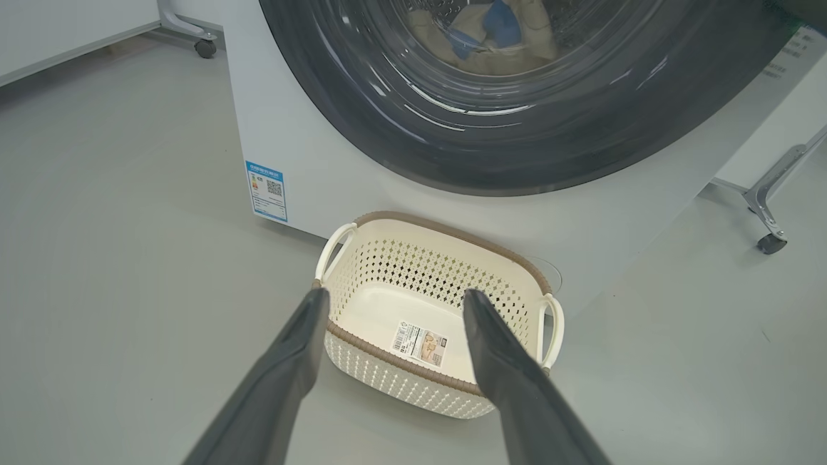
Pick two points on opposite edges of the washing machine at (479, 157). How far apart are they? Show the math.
Real size ~ 59.3 cm
Opposite edges: (244, 157), (729, 157)
Size in the image = 729 - 244 = 485 px
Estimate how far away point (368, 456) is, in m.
0.41
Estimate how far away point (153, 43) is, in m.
1.13
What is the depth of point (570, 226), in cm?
43.8
